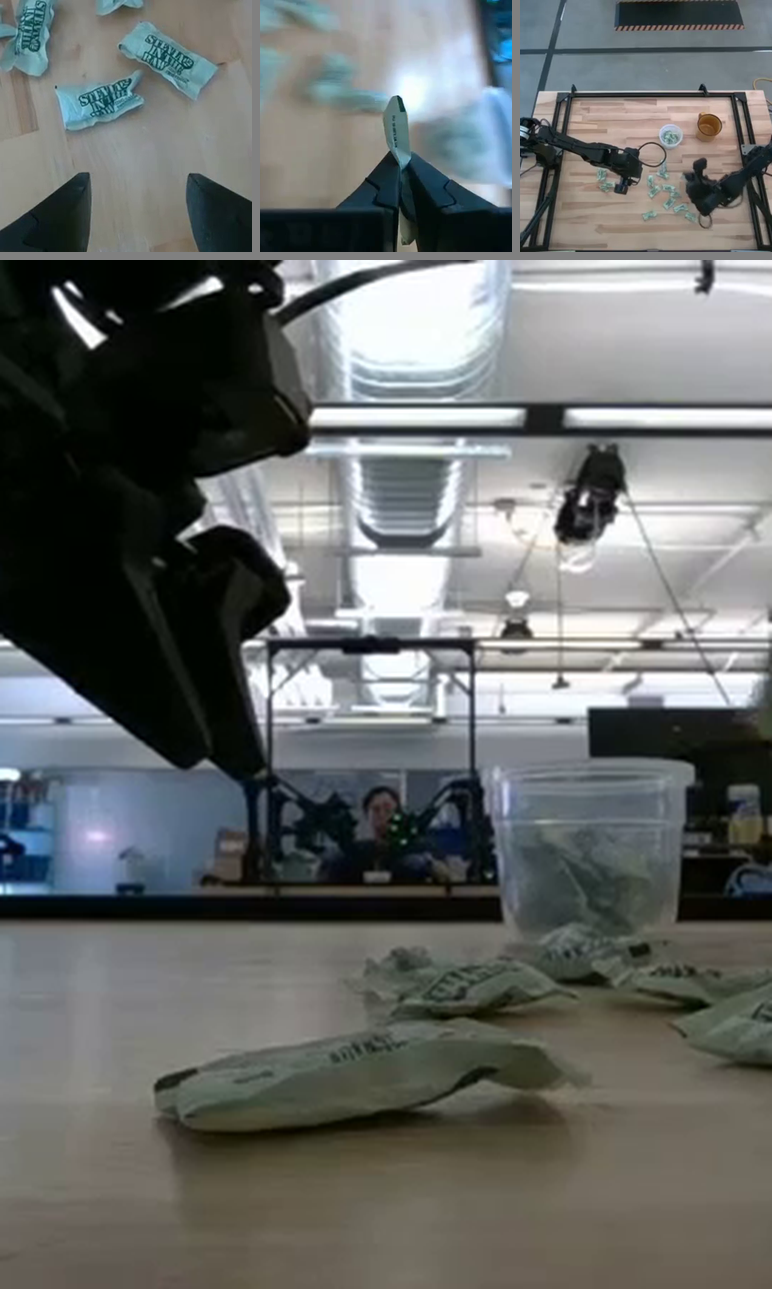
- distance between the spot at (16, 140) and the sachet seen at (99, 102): 0.05 m.
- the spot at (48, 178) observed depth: 0.17 m.
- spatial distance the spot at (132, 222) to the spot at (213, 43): 0.12 m.
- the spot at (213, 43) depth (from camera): 0.19 m.
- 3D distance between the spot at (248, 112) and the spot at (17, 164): 0.14 m.
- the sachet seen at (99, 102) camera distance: 0.17 m.
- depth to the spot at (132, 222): 0.17 m.
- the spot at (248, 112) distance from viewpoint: 0.19 m.
